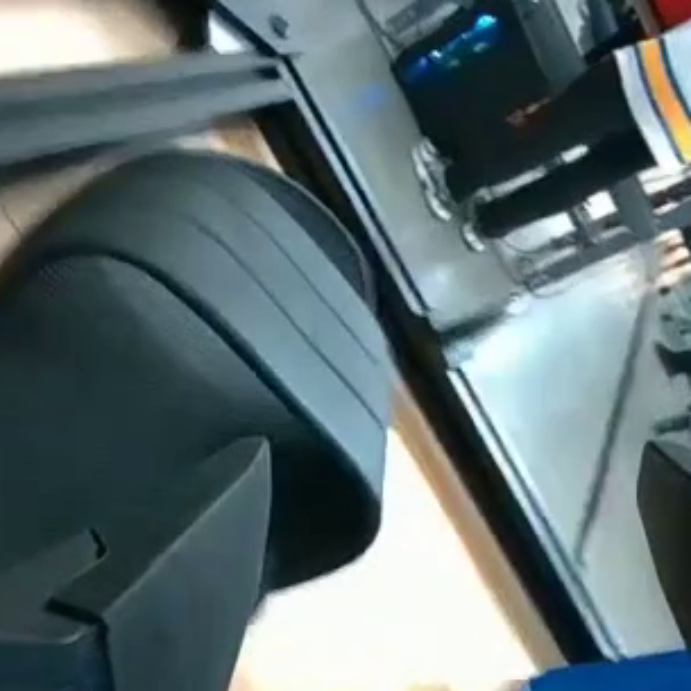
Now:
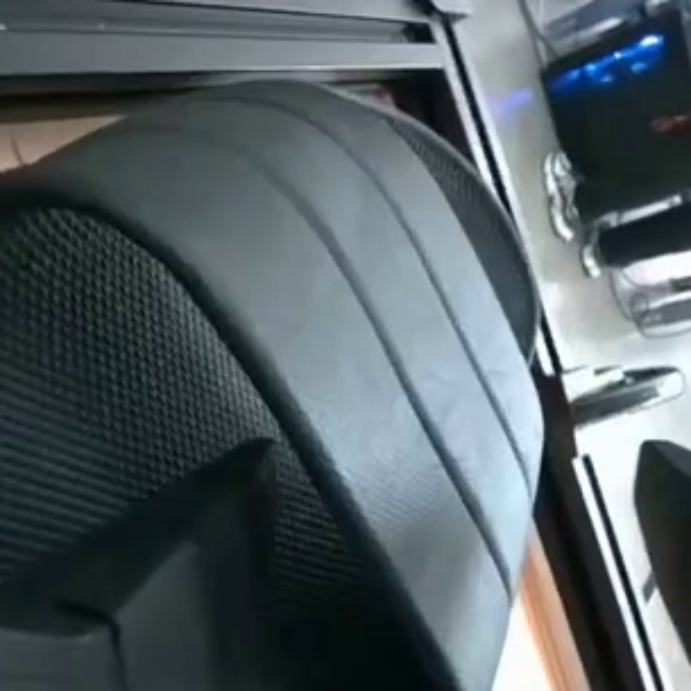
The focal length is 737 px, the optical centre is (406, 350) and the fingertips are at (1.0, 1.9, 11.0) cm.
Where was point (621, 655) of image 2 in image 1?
[539, 559]
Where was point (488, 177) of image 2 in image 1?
[346, 183]
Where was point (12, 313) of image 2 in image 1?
[73, 336]
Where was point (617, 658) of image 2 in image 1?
[537, 562]
